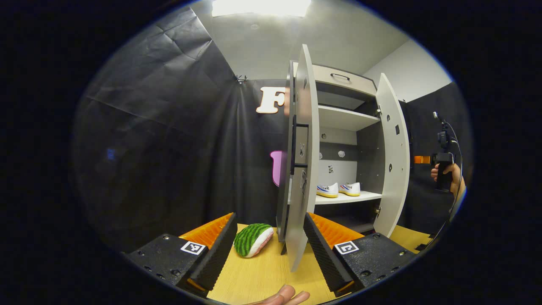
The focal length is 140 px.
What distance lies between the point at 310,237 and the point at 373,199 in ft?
2.15

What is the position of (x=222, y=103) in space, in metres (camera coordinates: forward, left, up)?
(0.756, 0.302, 0.356)

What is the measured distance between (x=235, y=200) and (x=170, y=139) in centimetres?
63.3

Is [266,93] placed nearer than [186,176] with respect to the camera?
No

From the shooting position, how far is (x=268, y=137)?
0.93m

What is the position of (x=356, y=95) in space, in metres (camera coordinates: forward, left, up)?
(0.578, -0.481, 0.372)

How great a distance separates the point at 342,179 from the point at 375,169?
24.4cm

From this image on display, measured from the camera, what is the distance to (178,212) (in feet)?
1.35

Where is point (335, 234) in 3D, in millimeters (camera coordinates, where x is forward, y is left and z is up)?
(87, -56, -80)

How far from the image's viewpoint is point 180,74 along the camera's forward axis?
0.36 meters

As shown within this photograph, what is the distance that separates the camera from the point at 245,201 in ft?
2.94

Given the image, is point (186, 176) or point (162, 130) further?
point (186, 176)

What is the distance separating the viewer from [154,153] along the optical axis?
1.059ft

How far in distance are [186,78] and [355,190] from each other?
931 mm

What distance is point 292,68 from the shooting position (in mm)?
520

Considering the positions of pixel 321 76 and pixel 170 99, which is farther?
pixel 321 76

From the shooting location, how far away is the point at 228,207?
789mm

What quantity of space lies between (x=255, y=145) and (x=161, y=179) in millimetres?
655

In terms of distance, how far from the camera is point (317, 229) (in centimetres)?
10.3

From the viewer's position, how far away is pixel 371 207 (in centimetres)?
50.5

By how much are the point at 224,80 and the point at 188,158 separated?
614mm

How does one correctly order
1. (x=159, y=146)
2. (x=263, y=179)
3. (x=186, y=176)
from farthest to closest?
1. (x=263, y=179)
2. (x=186, y=176)
3. (x=159, y=146)

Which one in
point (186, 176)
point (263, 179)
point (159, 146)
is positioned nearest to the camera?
point (159, 146)
